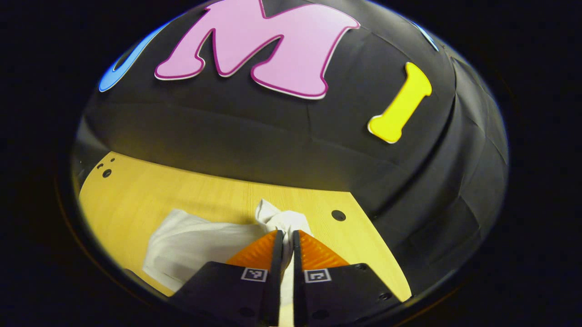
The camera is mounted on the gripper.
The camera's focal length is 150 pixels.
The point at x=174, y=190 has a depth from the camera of 31.1 cm.
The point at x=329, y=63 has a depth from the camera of 18.3 cm.
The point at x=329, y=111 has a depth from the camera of 25.7 cm.
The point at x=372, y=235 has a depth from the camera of 37.9 cm.
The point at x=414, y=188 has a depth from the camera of 47.7 cm.
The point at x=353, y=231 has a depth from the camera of 38.1 cm.
